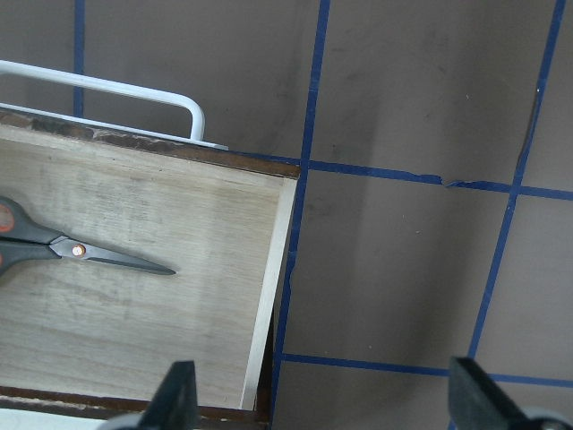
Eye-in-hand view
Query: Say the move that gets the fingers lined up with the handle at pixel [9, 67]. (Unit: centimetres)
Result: 21.3 centimeters to the left / 15.2 centimeters up.
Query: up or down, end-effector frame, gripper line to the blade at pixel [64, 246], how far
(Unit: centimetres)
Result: 1.6 centimeters up.
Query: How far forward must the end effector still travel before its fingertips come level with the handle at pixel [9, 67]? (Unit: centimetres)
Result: 15.1 centimeters.
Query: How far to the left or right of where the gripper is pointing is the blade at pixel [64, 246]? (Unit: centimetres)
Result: 19.6 centimeters to the left.
